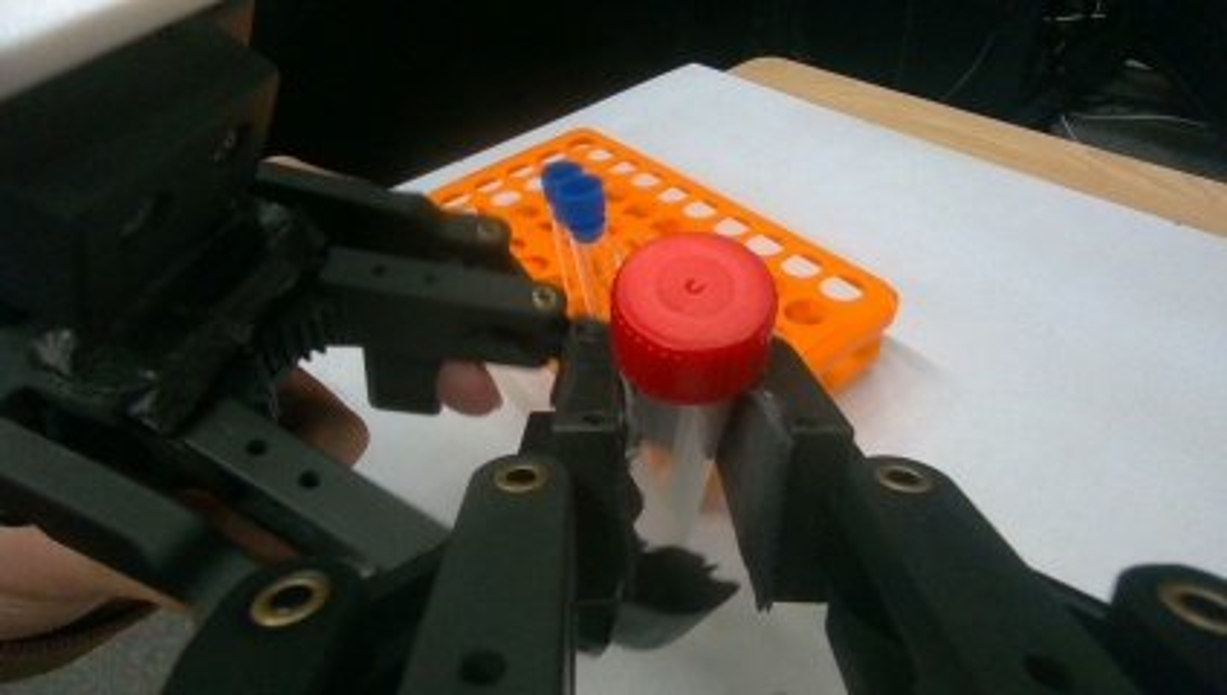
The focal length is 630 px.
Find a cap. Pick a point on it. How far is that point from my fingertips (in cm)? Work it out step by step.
Where the fingertips would meet: at (662, 383), depth ~ 11.2 cm
Cap: at (693, 311), depth ~ 6.5 cm
Forward = object depth - fingertip depth = 6.5 - 11.2 = -4.7 cm
Right of the fingertips ~ 0.0 cm
Down from the fingertips ~ -1.0 cm
Total distance = sqrt(forward**2 + right**2 + down**2) = sqrt((-4.7)**2 + 0.0**2 + (-1.0)**2) = 4.8 cm
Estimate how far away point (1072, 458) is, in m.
0.247
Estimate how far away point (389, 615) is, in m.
0.061
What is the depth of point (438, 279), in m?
0.128
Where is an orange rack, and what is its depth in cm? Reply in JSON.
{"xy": [837, 302], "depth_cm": 25.8}
